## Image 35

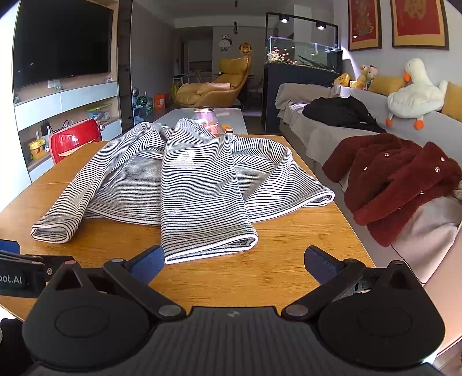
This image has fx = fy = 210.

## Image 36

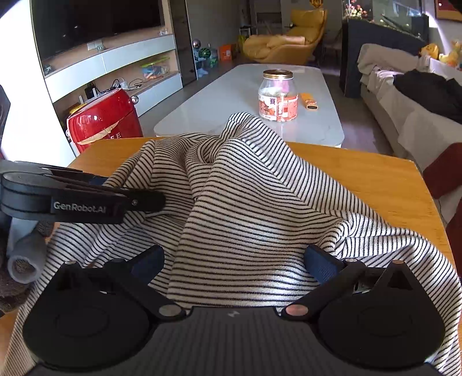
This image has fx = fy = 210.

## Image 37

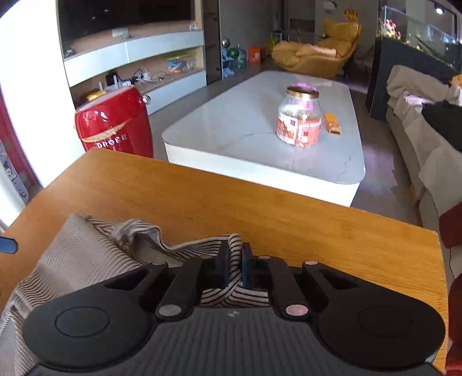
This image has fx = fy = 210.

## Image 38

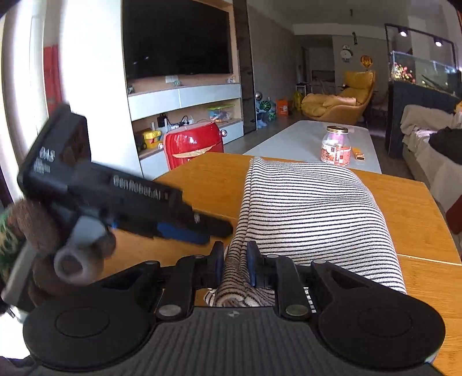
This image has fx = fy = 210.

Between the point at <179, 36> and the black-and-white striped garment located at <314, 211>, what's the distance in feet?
7.6 feet

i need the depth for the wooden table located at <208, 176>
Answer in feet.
1.5 feet

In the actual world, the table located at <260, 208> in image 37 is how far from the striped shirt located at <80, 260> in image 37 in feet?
0.6 feet

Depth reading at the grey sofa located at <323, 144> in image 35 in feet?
3.8 feet

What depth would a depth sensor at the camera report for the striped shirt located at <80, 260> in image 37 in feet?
0.5 feet

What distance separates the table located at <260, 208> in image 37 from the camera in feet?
0.7 feet

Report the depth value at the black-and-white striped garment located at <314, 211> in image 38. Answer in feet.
0.6 feet

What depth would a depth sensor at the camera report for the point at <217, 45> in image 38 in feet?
7.1 feet

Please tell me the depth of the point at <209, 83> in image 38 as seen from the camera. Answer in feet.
7.6 feet

